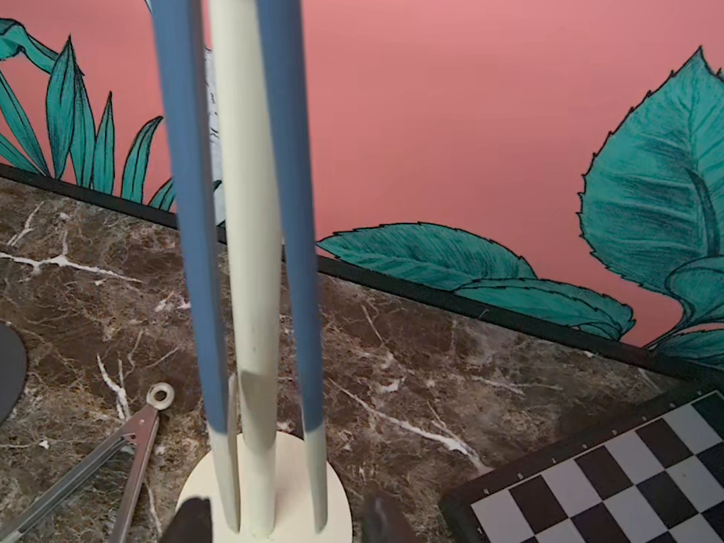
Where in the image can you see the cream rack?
[255, 257]

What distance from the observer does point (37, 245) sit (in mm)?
516

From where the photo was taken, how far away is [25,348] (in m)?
0.44

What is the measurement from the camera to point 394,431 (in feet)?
1.52

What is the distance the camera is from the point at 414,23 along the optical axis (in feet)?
1.30

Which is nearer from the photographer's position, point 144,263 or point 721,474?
point 721,474

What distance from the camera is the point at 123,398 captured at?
433 millimetres

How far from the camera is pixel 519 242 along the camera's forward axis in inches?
20.82

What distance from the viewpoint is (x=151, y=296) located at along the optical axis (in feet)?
1.64

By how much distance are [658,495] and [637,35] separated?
0.32 metres

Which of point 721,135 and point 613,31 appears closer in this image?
point 613,31

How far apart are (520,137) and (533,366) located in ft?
0.69

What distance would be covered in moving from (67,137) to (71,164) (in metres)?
0.04

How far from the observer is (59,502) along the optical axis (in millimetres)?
373

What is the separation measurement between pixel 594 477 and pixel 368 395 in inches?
7.28

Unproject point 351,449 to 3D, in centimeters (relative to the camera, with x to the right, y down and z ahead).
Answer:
(-1.4, 14.3, 44.5)

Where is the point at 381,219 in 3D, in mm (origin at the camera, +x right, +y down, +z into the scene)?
(16, -54, 545)

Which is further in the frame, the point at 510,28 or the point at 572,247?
the point at 572,247
